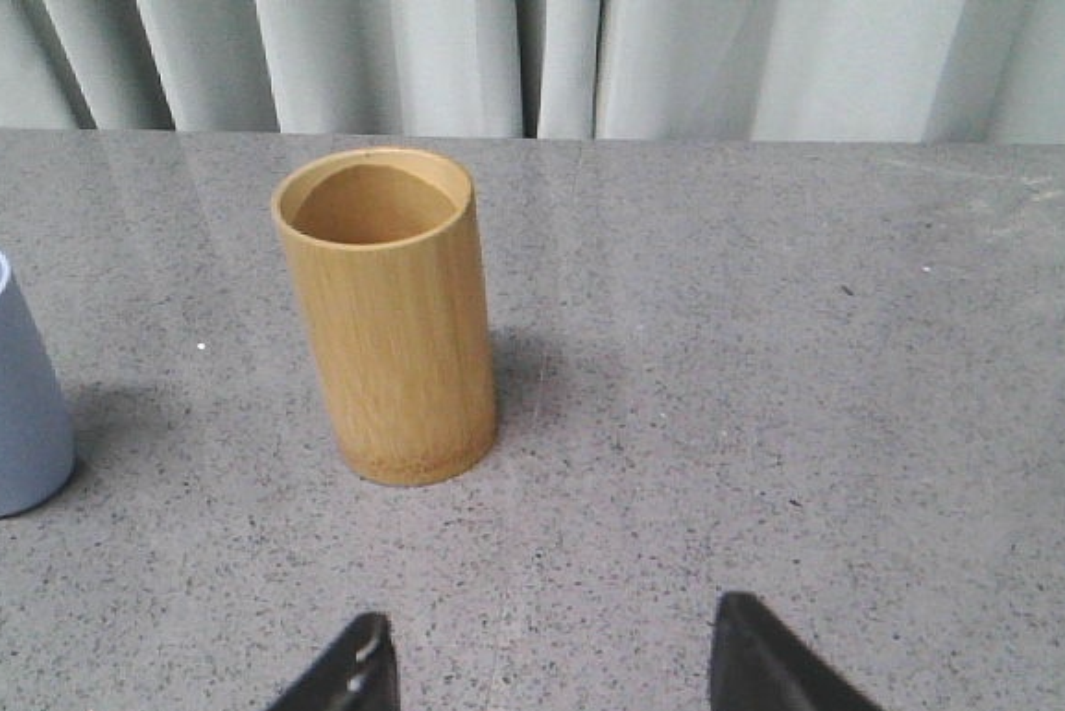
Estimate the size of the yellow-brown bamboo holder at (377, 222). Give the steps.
Actual size ~ 14.6 cm
Edges: (367, 151), (404, 485)
Size in pixels = sqrt((404 - 367)**2 + (485 - 151)**2) = 336 px
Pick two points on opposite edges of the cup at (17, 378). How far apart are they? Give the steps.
Actual size ~ 10.3 cm
Edges: (17, 285), (17, 512)
Size in pixels = 512 - 285 = 227 px
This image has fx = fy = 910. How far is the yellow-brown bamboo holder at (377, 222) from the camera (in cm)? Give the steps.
Depth = focal length * actual size / size in pixels = 910 * 14.6 / 336 = 39.5 cm
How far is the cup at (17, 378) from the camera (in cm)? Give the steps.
Depth = focal length * actual size / size in pixels = 910 * 10.3 / 227 = 41.3 cm
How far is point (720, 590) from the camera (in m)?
0.37
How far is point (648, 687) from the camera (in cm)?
33.9
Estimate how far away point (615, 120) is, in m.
0.67
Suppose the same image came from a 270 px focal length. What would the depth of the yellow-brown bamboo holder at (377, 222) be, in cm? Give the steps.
Depth = focal length * actual size / size in pixels = 270 * 14.6 / 336 = 11.7 cm
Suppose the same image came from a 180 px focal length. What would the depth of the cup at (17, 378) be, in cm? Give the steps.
Depth = focal length * actual size / size in pixels = 180 * 10.3 / 227 = 8.2 cm
